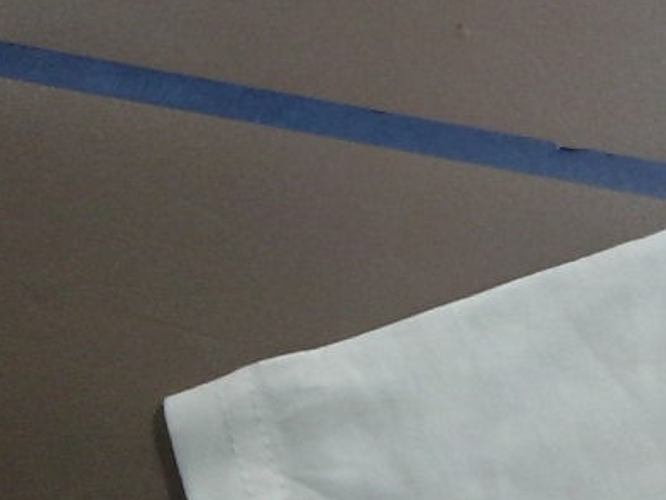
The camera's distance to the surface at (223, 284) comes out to 17.9 cm.
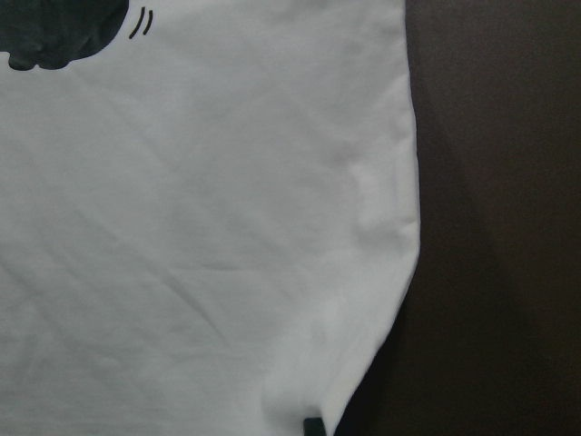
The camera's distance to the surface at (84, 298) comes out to 25.8 cm.
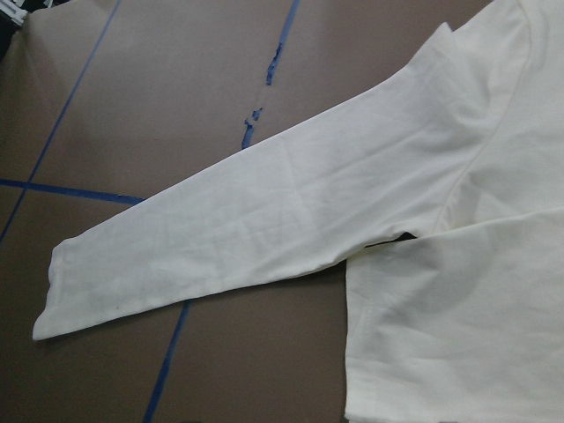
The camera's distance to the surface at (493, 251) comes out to 25.4 cm.
